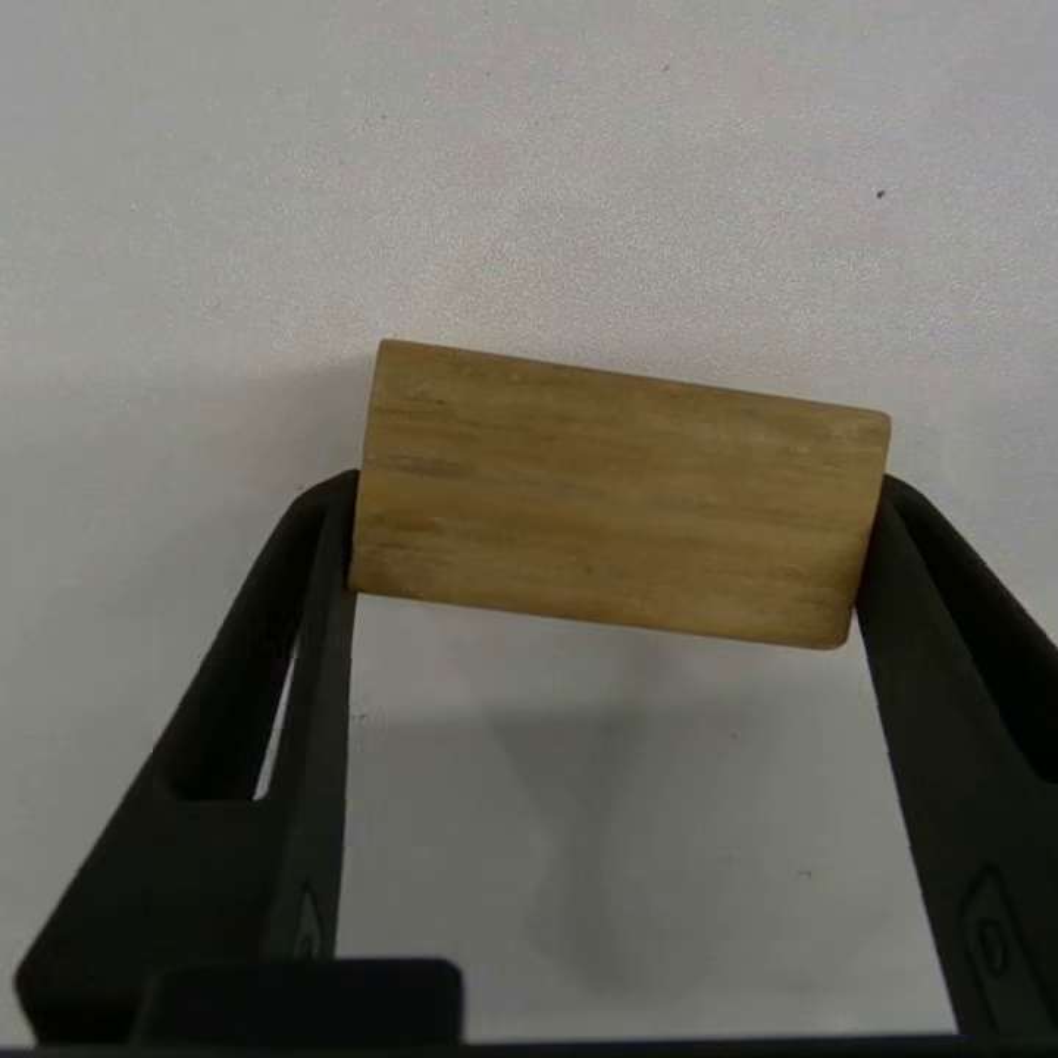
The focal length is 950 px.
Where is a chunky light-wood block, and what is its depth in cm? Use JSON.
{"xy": [584, 494], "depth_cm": 11.3}
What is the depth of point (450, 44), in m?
0.129
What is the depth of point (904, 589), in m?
0.106
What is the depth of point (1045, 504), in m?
0.144
